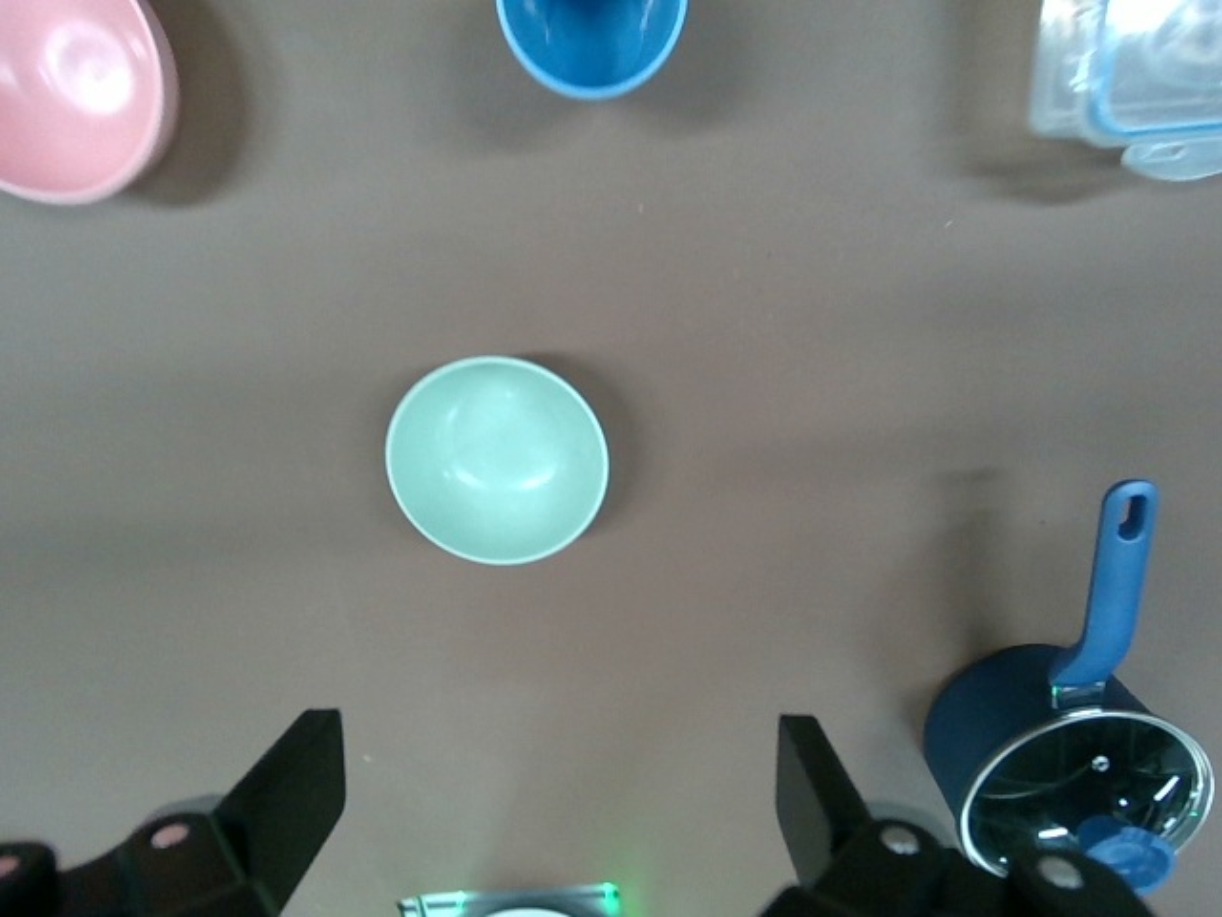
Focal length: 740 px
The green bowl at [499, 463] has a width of 13.5 cm.
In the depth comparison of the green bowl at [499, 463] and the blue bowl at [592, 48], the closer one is the blue bowl.
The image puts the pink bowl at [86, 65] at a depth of 40.8 cm.
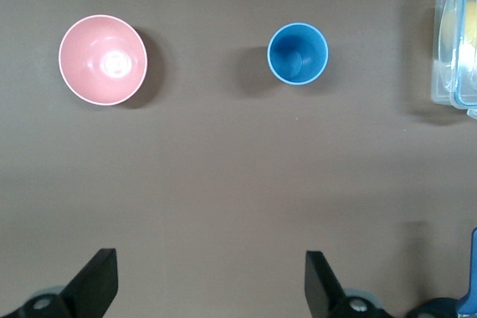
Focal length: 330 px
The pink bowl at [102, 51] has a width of 13.0 cm.
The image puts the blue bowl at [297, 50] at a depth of 52.9 cm.
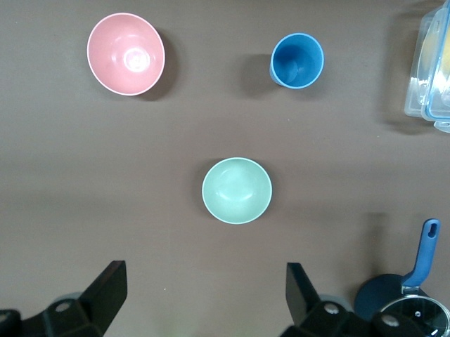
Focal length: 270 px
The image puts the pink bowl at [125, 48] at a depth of 50.3 cm.
